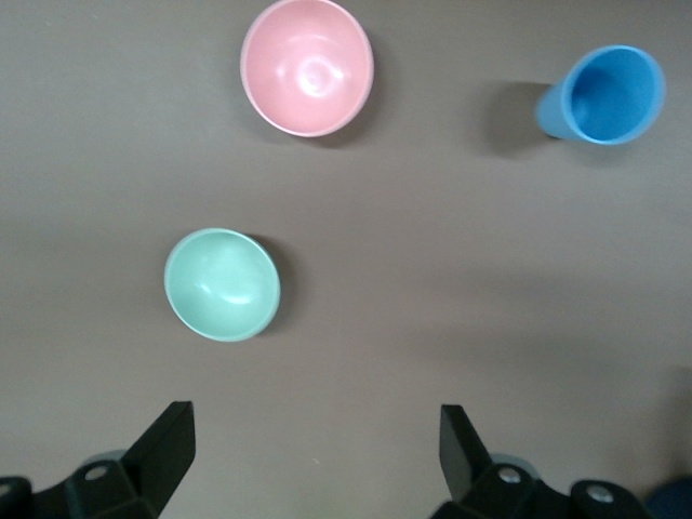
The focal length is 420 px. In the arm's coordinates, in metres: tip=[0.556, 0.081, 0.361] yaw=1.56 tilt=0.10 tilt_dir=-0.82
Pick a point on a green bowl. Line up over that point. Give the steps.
Green bowl: pixel (222, 285)
Spot straight below the gripper: (359, 254)
Offset right in the image ≈ -0.177 m
Offset up in the image ≈ -0.042 m
Image right, in the arm's axes = (cos(yaw), sin(yaw)) = (cos(1.56), sin(1.56)) = (0.011, 1.000)
Image up, in the arm's axes = (-sin(yaw), cos(yaw)) = (-1.000, 0.011)
Move = offset right × image right + offset up × image up = -0.177 × (0.011, 1.000) + (-0.042) × (-1.000, 0.011) = (0.040, -0.177) m
Target = tip + move = (0.556, 0.081) + (0.040, -0.177) = (0.596, -0.096) m
Length of the move = √(0.040² + (-0.177)²) = 0.181 m
Lined up before the move (within 0.02 m)? 0.181 ≥ 0.02, so no
